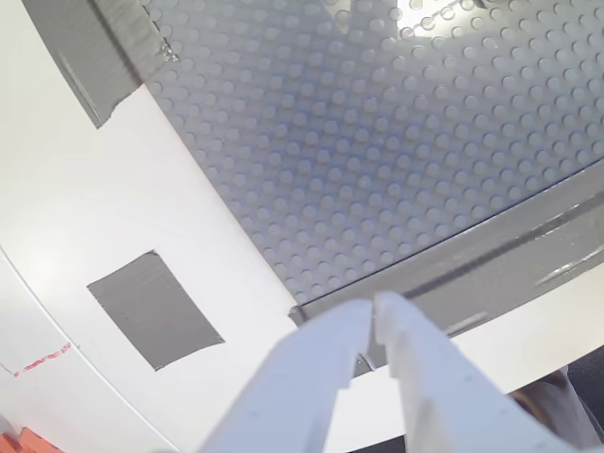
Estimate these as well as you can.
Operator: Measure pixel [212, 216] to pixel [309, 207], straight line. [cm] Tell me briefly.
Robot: Pixel [309, 207] lies at a distance from pixel [212, 216] of about 4.1 centimeters.
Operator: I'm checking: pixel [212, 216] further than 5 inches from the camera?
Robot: Yes.
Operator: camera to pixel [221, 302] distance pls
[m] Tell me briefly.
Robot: The camera is separated from pixel [221, 302] by 0.226 meters.
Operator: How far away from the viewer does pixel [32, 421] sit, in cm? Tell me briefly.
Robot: Along the camera's viewing axis, pixel [32, 421] is 29.7 centimeters out.
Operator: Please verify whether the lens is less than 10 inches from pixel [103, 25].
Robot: Yes.
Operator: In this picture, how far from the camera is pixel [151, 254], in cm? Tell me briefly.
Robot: The distance between the lens and pixel [151, 254] is 21.8 centimeters.
